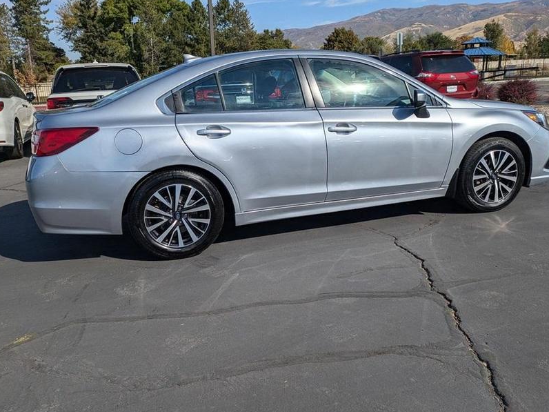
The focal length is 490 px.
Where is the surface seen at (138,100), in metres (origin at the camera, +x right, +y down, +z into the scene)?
(-1.12, -0.87, 4.06)

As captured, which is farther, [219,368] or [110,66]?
[110,66]

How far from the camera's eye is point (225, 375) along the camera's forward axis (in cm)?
263

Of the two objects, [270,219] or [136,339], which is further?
[270,219]

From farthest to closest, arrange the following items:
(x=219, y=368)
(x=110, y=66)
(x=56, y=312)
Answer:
(x=110, y=66) > (x=56, y=312) > (x=219, y=368)

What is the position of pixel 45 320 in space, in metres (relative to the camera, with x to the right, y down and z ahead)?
(-1.53, 0.76, 3.31)

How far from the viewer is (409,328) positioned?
3007 mm

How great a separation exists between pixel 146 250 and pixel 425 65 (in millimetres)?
9663

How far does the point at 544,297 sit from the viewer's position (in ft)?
11.0

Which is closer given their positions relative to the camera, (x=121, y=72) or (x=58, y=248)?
(x=58, y=248)

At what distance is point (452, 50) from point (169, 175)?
9899 mm

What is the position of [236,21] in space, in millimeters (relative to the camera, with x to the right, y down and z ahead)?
(-4456, -21919, 57845)

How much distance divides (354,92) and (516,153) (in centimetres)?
187

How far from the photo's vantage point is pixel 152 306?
3.42 metres

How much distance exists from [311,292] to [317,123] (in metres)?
1.59

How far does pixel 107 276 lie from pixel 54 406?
1597 mm

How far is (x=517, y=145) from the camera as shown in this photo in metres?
5.15

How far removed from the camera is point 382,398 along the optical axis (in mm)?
2406

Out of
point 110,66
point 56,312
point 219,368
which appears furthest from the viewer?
point 110,66

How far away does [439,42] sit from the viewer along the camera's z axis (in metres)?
63.2

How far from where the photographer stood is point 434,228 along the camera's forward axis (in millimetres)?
4758

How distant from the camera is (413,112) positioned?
183 inches

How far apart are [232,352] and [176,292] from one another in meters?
0.95
